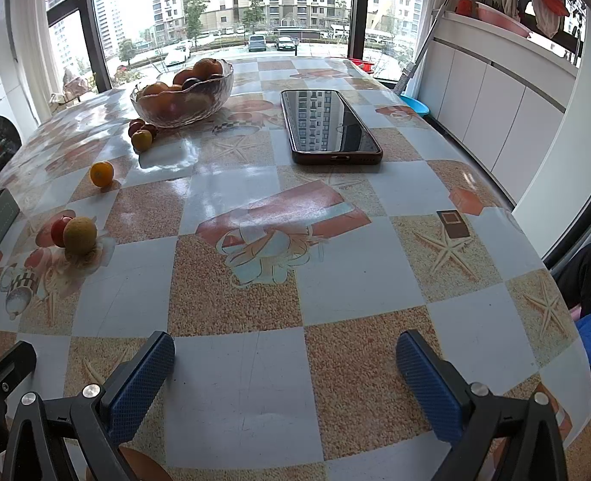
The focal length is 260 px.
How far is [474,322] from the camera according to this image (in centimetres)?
11.5

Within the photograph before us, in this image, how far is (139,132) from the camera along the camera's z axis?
20.8cm

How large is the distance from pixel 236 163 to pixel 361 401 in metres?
0.18

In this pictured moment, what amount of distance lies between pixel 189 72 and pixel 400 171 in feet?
0.88

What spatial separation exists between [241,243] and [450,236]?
0.439ft

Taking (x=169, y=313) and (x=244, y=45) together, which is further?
(x=244, y=45)

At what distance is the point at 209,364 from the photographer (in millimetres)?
103

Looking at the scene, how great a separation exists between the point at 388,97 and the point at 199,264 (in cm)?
33.6

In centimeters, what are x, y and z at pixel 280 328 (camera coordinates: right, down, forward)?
(-0.7, 4.0, 11.6)

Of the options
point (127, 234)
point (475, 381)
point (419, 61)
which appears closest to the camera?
point (475, 381)

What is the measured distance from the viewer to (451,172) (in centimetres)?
20.1

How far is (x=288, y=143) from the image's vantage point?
0.22 metres

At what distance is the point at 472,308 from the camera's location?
121mm

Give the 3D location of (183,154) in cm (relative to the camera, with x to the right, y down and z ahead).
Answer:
(-9.9, -7.8, 21.2)

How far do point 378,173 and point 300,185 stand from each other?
0.210 feet

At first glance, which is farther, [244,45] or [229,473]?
[244,45]

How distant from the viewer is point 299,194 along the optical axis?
0.18m

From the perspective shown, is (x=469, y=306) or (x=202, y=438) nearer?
(x=202, y=438)

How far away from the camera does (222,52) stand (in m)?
2.44

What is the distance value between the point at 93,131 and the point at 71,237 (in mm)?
272

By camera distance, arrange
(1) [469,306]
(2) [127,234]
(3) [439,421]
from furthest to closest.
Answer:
(2) [127,234]
(1) [469,306]
(3) [439,421]

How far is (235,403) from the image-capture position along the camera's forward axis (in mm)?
92

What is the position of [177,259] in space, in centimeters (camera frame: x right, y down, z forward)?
(-6.7, 1.0, 13.9)
